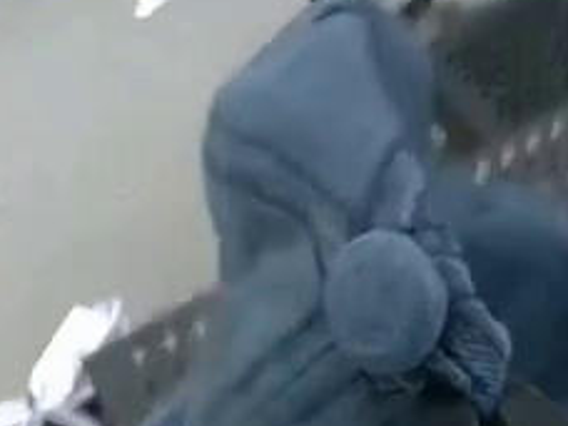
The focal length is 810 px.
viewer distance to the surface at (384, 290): 0.10 m.
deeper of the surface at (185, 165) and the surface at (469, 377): The surface at (185, 165).
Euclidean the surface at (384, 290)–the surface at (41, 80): 1.57 m.
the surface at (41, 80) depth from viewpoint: 1.59 m.
